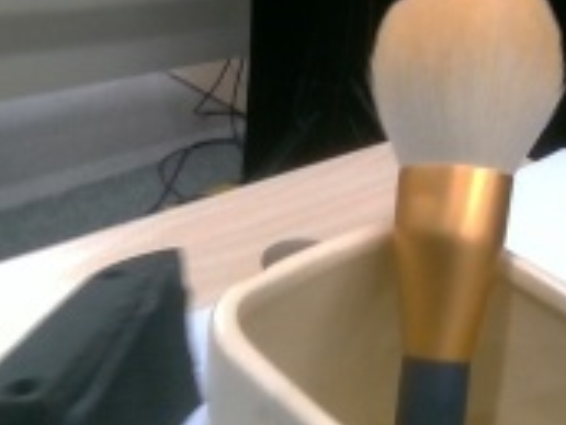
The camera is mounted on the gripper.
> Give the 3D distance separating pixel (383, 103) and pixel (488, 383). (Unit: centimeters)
About 8.2 cm apart.
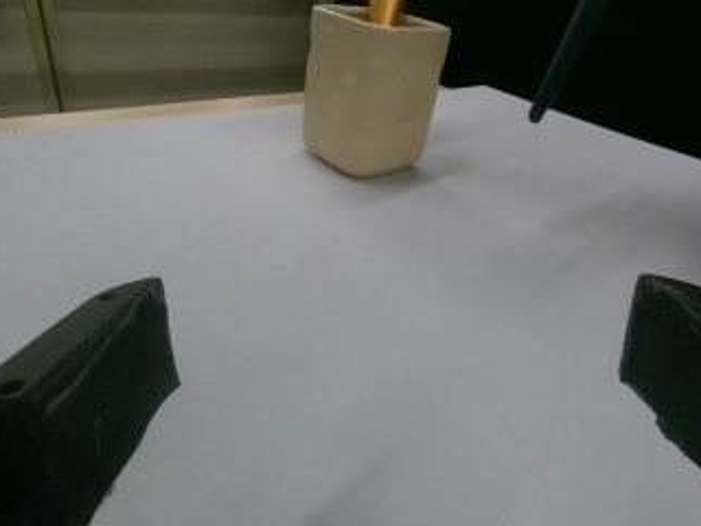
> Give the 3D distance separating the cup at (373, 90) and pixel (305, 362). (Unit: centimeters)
About 20.2 cm apart.
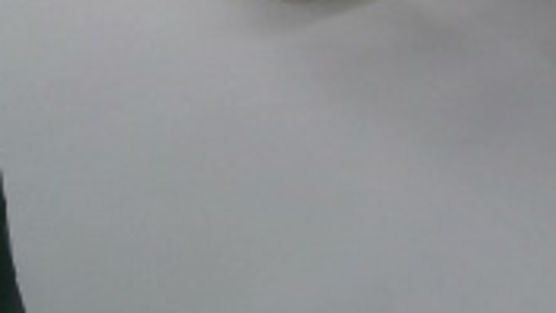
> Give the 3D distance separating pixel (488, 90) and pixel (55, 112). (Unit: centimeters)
About 18.5 cm apart.
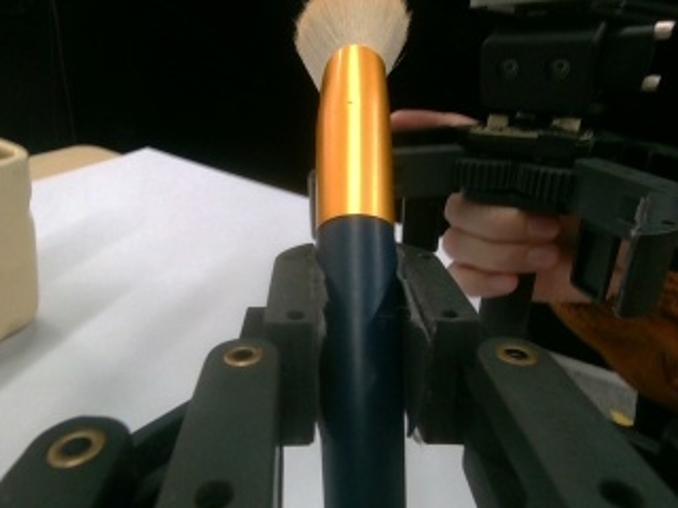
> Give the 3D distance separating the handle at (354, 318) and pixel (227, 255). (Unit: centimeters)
About 34.2 cm apart.
